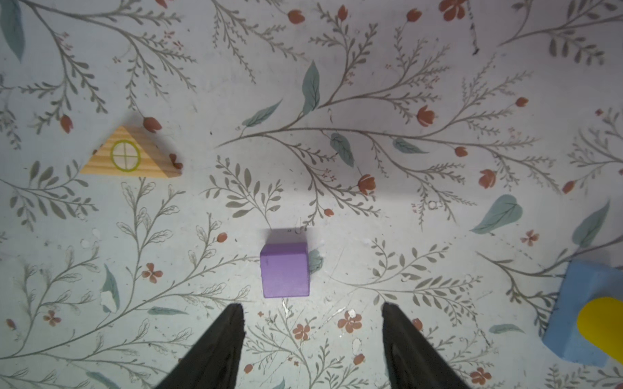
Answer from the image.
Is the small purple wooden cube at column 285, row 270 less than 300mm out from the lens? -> Yes
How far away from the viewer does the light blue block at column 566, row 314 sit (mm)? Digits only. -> 153
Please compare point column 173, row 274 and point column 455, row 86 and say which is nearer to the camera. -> point column 455, row 86
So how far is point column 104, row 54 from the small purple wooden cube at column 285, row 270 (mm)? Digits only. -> 171
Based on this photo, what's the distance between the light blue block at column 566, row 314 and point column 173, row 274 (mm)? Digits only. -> 270
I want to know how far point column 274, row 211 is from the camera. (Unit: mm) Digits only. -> 155
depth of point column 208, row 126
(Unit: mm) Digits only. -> 147
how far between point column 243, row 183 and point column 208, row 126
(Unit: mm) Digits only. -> 41
